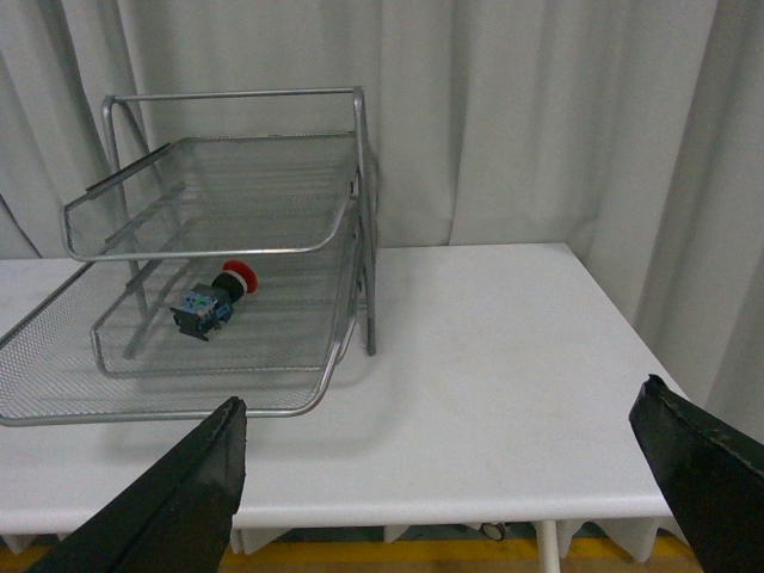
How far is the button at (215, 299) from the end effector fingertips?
35.7 cm
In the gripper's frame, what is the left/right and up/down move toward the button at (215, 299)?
left: 15.7 cm, down: 14.6 cm
